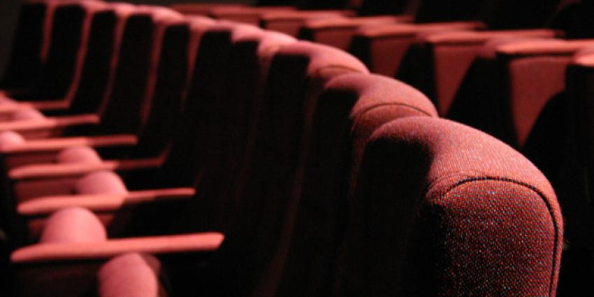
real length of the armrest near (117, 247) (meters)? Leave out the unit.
0.36
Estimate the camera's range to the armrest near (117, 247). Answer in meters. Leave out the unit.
2.08
